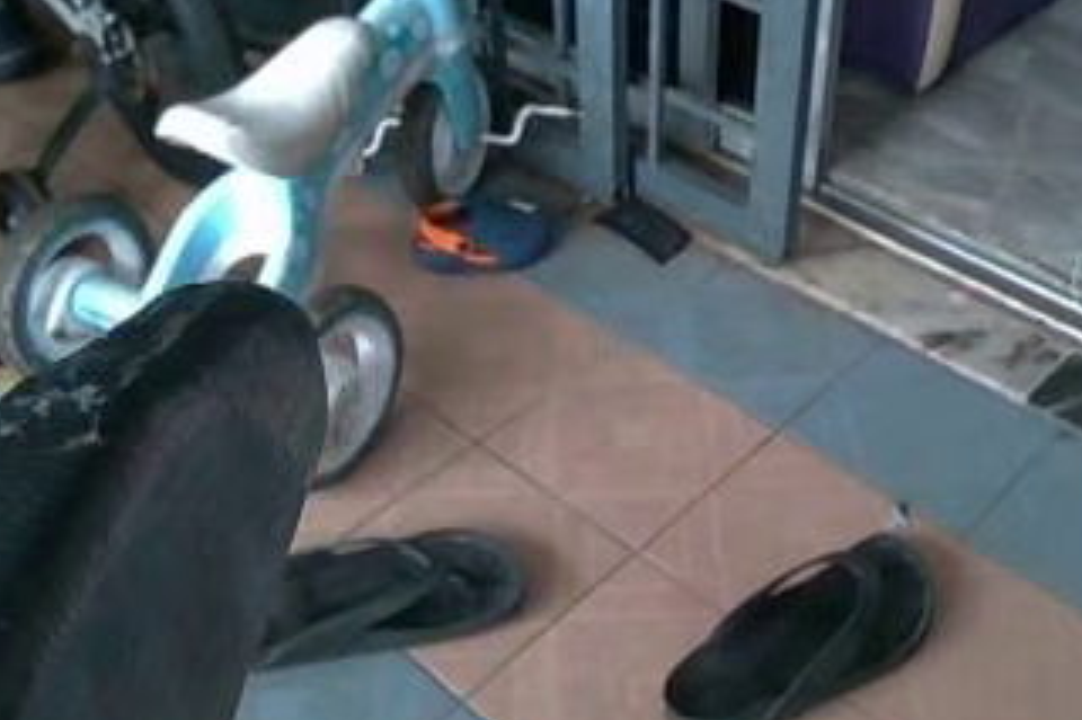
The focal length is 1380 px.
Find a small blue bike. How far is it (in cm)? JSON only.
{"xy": [299, 123], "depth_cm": 115.1}
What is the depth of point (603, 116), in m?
1.363
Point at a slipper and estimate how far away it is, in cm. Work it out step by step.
Location: (847, 613)
Endpoints: (666, 708), (929, 576)
Apparent span = sqrt((929 - 666)^2 + (708 - 576)^2) = 294 px
True span: about 22.5 cm
Distance = focal length * true span / apparent span = 1380 * 22.5 / 294 = 105.6 cm
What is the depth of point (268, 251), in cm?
117.4
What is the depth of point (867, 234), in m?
1.370
